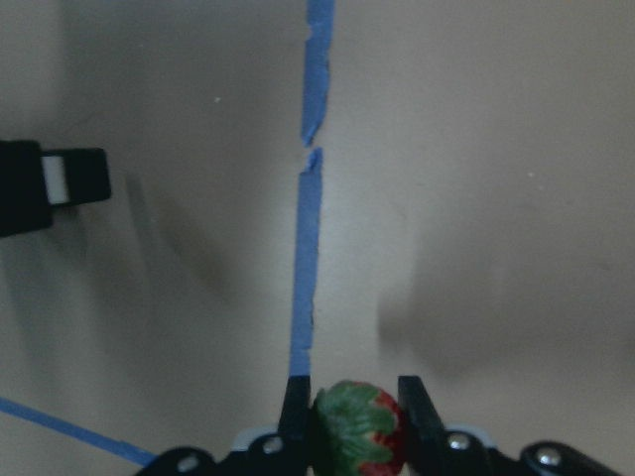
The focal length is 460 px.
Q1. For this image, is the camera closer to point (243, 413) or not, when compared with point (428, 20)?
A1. No

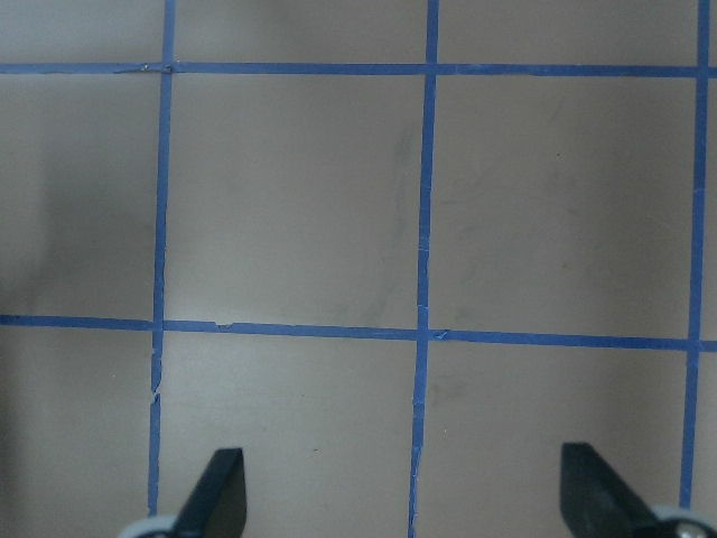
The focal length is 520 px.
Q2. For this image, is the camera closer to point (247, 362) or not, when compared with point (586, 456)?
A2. No

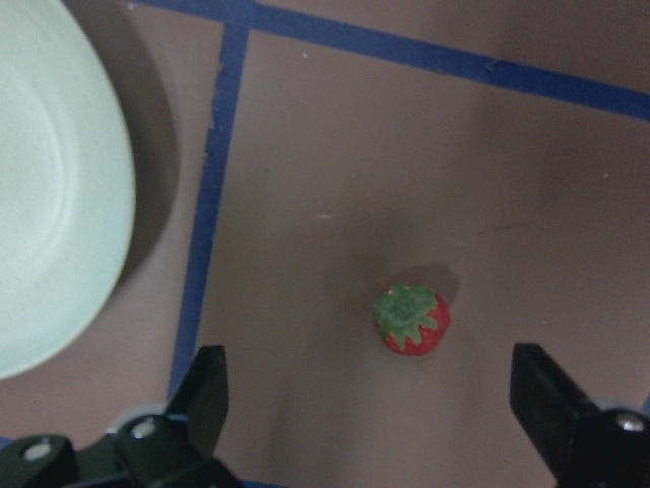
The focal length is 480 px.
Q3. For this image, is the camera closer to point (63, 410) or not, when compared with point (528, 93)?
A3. No

